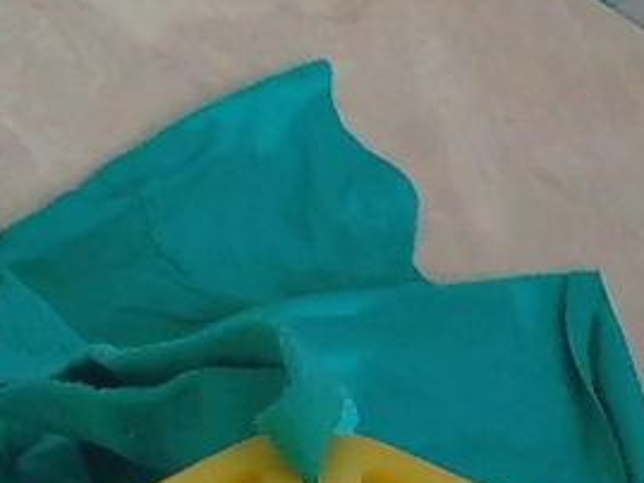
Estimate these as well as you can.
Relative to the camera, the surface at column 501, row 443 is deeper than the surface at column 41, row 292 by 15 cm.
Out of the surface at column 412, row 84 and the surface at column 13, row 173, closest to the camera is the surface at column 13, row 173.
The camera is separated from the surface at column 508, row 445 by 51 cm.
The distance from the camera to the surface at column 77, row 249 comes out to 38 cm.
